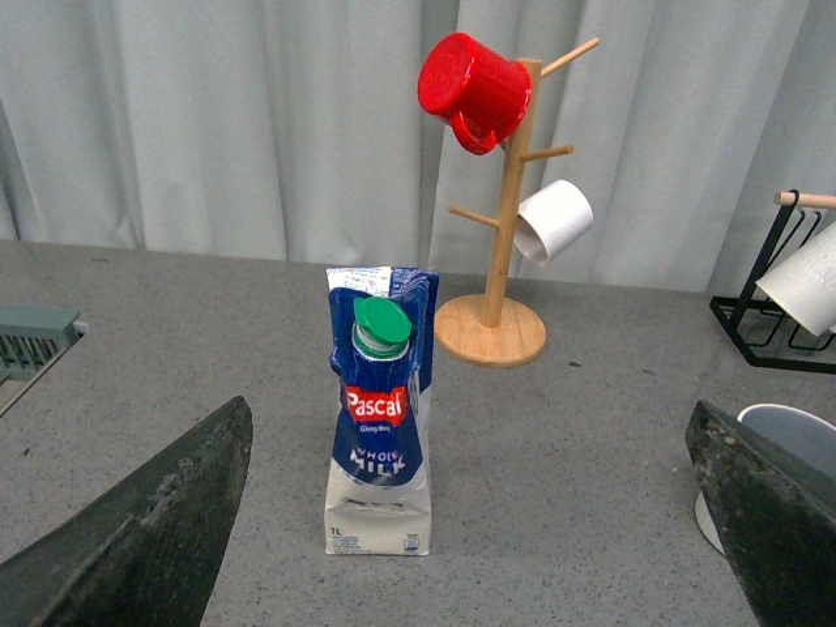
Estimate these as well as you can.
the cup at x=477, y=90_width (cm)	6.6
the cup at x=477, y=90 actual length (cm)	9.2
